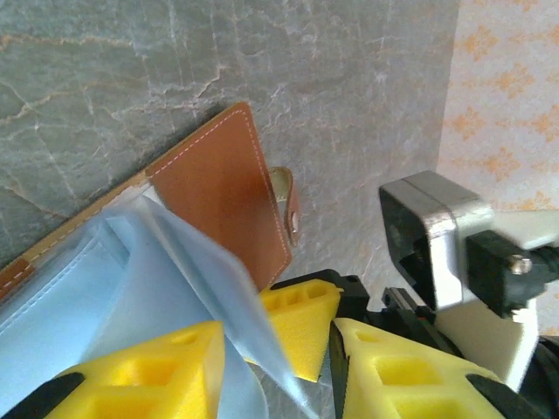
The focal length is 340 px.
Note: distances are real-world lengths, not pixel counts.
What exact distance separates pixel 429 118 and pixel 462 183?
0.21 meters

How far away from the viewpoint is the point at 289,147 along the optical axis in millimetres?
201

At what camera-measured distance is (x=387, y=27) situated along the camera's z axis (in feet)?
1.00

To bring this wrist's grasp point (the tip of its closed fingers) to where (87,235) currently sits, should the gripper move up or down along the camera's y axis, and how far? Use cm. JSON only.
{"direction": "up", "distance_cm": 2.7}

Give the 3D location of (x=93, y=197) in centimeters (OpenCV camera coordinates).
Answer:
(-5.8, -0.4, 10.9)

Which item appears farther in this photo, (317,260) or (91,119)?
(317,260)

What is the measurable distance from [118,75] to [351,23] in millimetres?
194

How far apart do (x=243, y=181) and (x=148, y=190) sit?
1.98 inches

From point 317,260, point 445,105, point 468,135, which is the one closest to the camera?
point 317,260

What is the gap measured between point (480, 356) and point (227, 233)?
0.11 meters

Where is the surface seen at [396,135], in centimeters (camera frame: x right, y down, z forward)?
(13.4, -8.2, 37.7)

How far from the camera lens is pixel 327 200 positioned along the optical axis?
0.25 m

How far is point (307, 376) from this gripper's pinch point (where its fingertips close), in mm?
102

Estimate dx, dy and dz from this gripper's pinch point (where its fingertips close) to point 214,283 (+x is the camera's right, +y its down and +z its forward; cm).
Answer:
(-2.3, -0.8, 3.1)

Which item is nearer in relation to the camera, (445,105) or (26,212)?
(26,212)

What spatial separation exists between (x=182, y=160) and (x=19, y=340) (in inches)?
2.93

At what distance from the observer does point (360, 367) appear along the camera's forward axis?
0.07 meters

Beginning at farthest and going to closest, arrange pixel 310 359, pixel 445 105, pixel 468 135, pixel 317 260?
pixel 468 135 > pixel 445 105 > pixel 317 260 > pixel 310 359

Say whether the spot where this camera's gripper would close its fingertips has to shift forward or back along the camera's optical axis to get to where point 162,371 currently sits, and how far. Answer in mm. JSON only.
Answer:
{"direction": "back", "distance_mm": 21}

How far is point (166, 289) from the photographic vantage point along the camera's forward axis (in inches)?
4.62

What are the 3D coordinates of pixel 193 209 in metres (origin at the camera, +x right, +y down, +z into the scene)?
(-0.033, -0.001, 0.137)

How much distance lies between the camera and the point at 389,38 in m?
0.31

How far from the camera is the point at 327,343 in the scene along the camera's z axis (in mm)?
175

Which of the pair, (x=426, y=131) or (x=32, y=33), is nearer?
(x=32, y=33)

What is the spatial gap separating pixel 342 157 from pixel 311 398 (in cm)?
19.7

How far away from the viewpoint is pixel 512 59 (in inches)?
23.12

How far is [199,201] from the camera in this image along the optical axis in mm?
139
